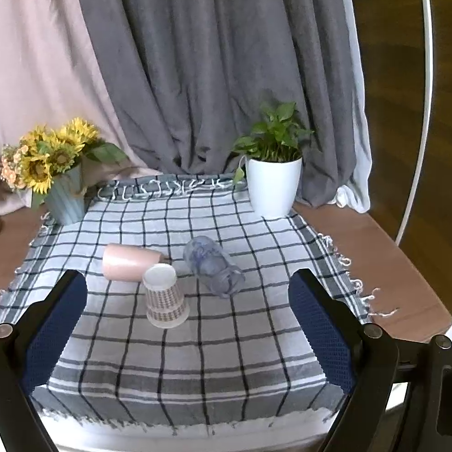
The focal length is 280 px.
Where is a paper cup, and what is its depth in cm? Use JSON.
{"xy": [165, 295], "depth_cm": 39.9}
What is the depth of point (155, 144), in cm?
79.7
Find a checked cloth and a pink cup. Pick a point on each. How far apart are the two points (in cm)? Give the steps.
Checked cloth: at (183, 352), depth ≈ 37.9 cm
Pink cup: at (128, 263), depth ≈ 49.9 cm
Gap across the image ≈ 15.2 cm
Depth gap = 49.9 − 37.9 = 12.0 cm
Straight-line distance = √(gap across the image² + depth gap²) = √(15.2² + 12.0²) = 19.4 cm
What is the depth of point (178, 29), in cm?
65.1
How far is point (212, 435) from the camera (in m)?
0.325
